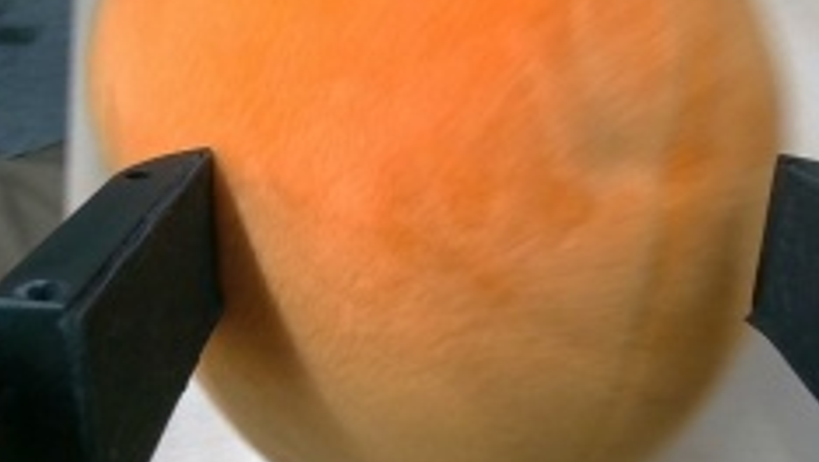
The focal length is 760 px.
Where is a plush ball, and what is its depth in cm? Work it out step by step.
Pixel: (425, 15)
Edges: (220, 254), (756, 29)
Span in pixels = √((756 − 220)² + (254 − 29)²) = 581 px
True span ≈ 7.2 cm
Depth = focal length × true span / span in pixels = 760 × 7.2 / 581 = 9.4 cm
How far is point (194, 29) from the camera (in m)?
0.11
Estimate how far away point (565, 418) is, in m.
0.10
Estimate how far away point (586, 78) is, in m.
0.10
